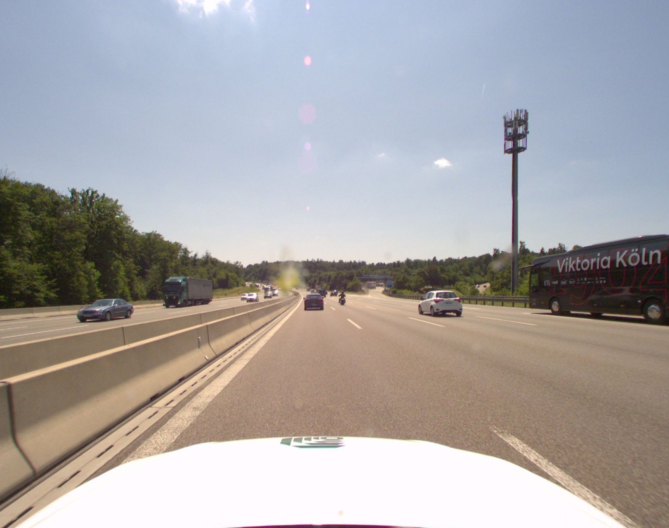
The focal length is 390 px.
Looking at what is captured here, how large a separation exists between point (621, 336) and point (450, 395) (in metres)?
10.2

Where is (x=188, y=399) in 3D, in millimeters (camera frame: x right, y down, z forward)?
(-2199, 1989, 5477)

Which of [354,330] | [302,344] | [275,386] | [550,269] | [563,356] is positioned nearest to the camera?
[275,386]

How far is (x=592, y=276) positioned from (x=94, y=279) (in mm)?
78565

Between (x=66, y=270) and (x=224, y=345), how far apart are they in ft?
217

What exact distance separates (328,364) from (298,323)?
11.7m

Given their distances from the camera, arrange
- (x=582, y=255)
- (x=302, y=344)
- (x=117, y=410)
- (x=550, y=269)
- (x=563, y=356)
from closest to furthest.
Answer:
(x=117, y=410) < (x=563, y=356) < (x=302, y=344) < (x=582, y=255) < (x=550, y=269)

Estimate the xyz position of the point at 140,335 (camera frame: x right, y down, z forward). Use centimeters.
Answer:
(-485, 174, 912)

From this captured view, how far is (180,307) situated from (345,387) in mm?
47533

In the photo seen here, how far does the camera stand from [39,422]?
3.22 metres

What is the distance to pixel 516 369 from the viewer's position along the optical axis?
303 inches

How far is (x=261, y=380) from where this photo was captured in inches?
265

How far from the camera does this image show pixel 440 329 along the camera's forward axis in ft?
51.0

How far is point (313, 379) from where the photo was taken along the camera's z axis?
683 cm

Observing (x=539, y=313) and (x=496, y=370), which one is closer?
(x=496, y=370)

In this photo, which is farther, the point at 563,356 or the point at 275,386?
the point at 563,356

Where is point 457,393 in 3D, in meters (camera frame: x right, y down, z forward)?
(1.81, 1.92, 5.77)

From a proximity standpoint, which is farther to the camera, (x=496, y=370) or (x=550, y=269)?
(x=550, y=269)

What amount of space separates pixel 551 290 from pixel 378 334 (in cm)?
1334

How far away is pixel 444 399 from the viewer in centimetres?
556

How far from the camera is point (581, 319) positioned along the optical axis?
1962 centimetres

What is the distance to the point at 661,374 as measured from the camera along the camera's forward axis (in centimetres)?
709

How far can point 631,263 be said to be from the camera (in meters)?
17.5
